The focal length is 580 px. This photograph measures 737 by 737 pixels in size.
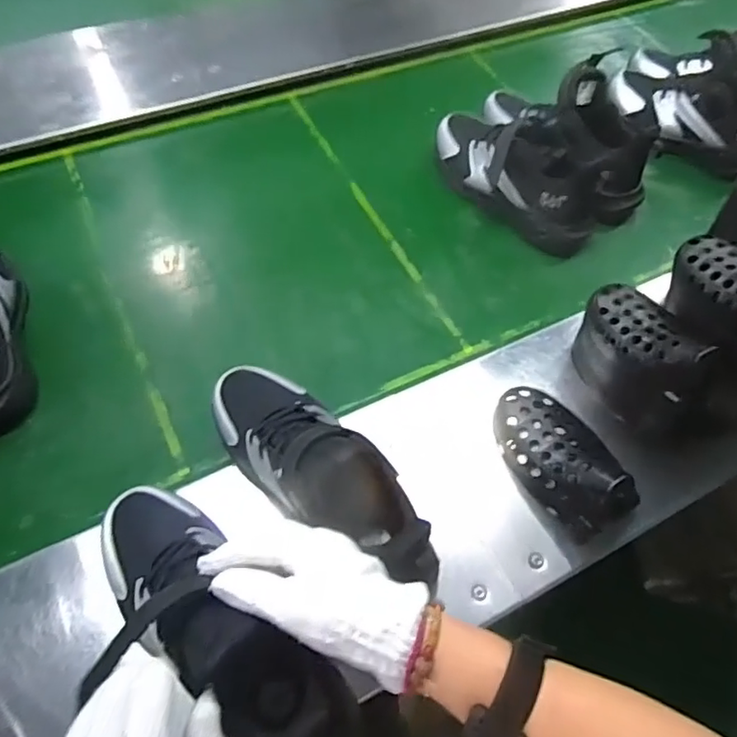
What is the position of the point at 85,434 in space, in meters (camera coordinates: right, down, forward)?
(-0.286, 0.068, 0.603)

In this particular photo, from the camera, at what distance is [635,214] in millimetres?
806

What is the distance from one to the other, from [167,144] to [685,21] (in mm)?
978

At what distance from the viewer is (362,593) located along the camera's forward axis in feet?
1.218

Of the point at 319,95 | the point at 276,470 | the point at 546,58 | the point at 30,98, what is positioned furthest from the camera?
the point at 30,98

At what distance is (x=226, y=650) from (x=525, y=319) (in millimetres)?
501

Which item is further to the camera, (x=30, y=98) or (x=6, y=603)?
(x=30, y=98)

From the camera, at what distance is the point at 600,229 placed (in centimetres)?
78.4

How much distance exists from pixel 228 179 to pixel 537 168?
16.10 inches

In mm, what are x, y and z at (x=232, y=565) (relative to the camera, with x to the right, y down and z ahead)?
(-91, 133, 392)

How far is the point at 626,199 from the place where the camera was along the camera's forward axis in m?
0.746

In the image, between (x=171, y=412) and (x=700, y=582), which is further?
(x=700, y=582)

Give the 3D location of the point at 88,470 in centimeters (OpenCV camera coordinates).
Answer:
(-27.6, 10.1, 58.7)

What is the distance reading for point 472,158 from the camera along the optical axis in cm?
78.0

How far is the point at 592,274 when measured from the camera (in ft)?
2.417

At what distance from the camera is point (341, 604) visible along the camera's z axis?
14.21 inches

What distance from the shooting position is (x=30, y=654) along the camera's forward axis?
18.54 inches

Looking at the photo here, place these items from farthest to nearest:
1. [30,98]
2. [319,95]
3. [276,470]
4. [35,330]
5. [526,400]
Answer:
[30,98], [319,95], [35,330], [526,400], [276,470]

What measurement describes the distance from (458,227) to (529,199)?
0.320ft

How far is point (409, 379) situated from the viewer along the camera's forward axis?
2.098 feet

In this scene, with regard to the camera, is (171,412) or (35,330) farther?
(35,330)

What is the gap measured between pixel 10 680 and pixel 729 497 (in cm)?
99.9

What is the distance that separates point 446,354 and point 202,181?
0.416m
